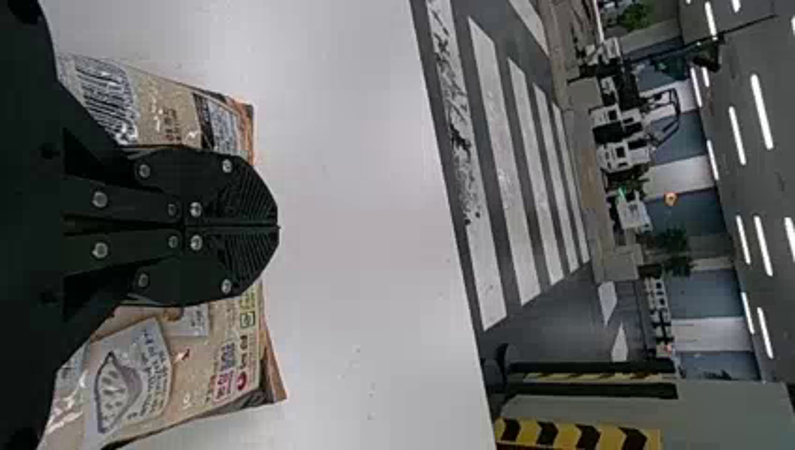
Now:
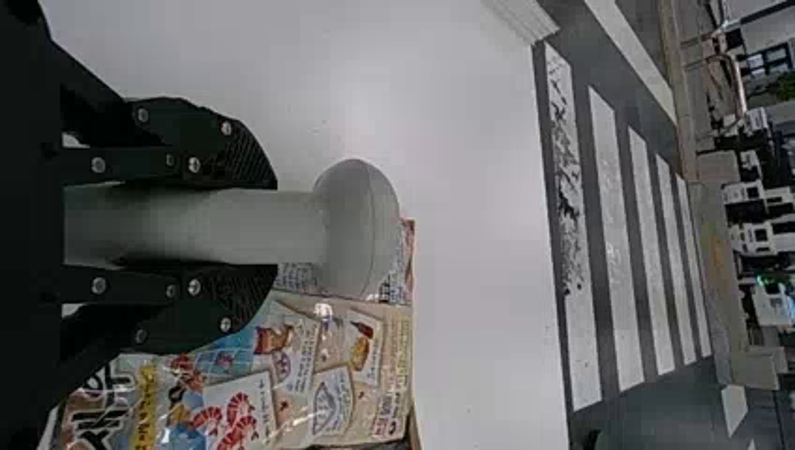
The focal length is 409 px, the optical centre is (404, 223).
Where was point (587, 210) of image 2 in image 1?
[478, 140]
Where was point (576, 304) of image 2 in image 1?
[476, 232]
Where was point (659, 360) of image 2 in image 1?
[550, 272]
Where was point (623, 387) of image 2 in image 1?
[523, 301]
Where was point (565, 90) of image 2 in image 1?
[446, 21]
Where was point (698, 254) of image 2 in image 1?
[574, 174]
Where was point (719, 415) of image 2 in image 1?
[597, 309]
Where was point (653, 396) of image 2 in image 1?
[547, 304]
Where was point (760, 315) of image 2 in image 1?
[622, 221]
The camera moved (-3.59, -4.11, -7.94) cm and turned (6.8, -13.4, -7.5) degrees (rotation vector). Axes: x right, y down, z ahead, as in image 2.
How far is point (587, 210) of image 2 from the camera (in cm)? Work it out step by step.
In image 1: (478, 140)
Lens distortion: small
With the camera's turn undone = (478, 140) rotated by (-6.8, 13.4, 7.5) degrees = (589, 203)
Parallax in y = 203 - 210 = -7 px, too small to triangulate
Estimated depth: about 274.3 cm
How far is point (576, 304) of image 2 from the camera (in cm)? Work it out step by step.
In image 1: (476, 232)
Lens distortion: small
With the camera's turn undone = (476, 232) rotated by (-6.8, 13.4, 7.5) degrees = (577, 300)
Parallax in y = 300 - 304 = -4 px, too small to triangulate
Estimated depth: about 239.2 cm
